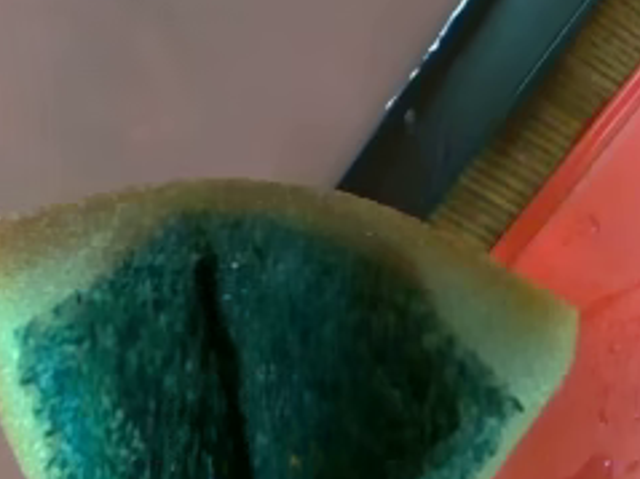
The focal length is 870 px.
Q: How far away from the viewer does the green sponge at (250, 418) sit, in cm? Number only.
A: 6.7
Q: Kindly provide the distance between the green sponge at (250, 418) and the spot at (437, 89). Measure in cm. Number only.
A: 13.8
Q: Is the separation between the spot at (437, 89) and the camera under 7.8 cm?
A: No.
